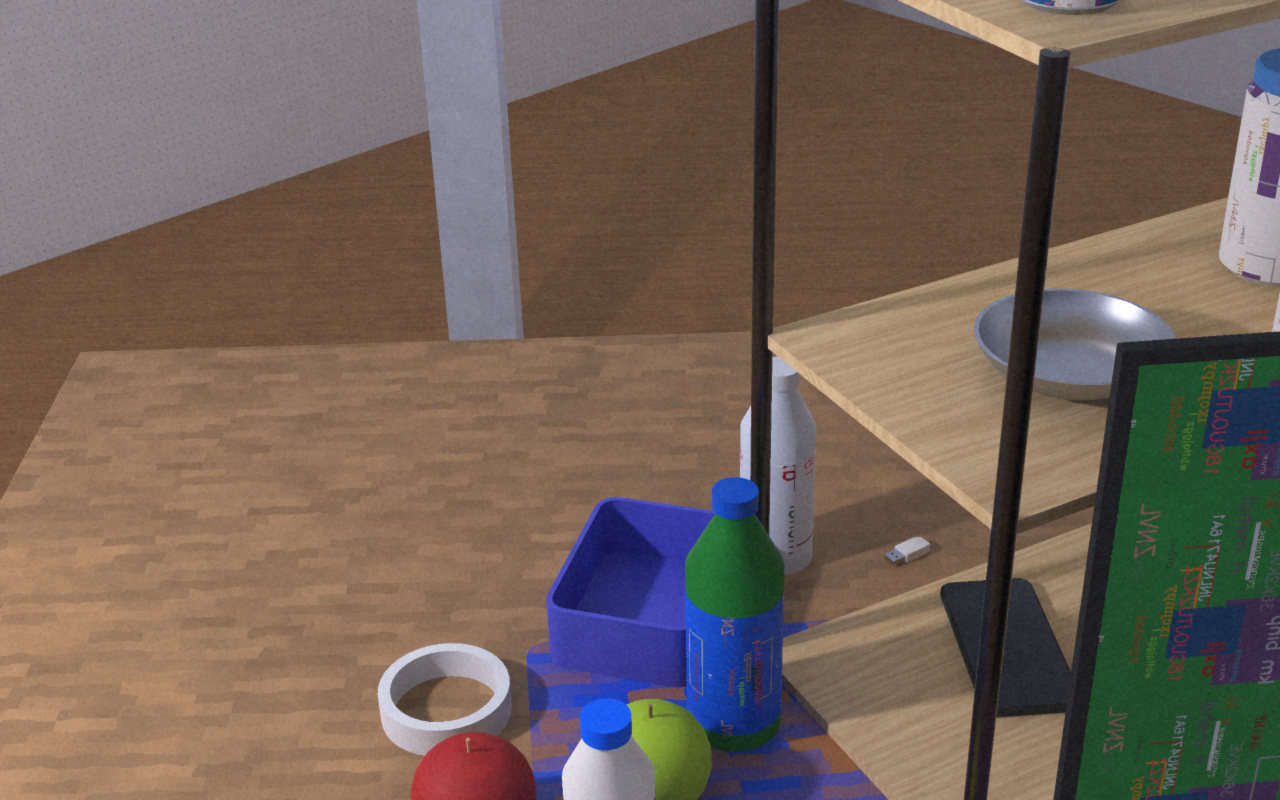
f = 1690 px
Operator: Give me the depth of the bin at pixel column 629, row 584.
Robot: Approx. 1.32 m
Operator: Does the gap between the lens and the bottle at pixel column 735, row 623 exceed 0.55 m? Reply YES or NO.
Robot: YES
Operator: Which sits further from the lens, the phone at pixel column 1025, row 648 or the surface at column 1074, row 56?
Robot: The phone at pixel column 1025, row 648
